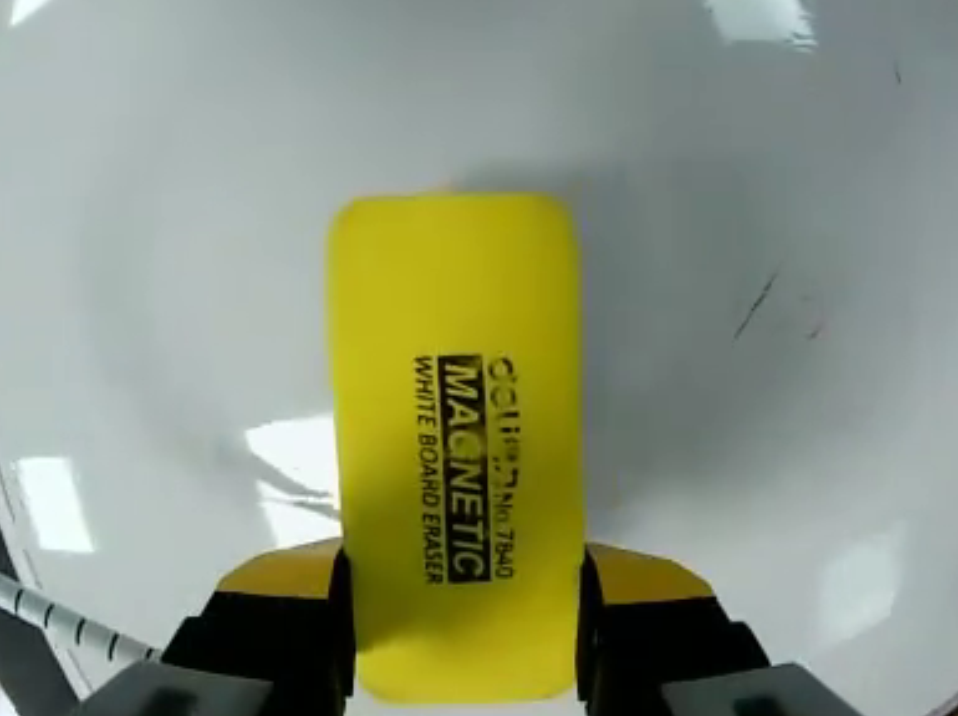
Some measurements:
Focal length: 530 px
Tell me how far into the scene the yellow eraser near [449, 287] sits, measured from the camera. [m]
About 0.09 meters

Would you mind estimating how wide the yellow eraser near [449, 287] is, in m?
About 0.04 meters

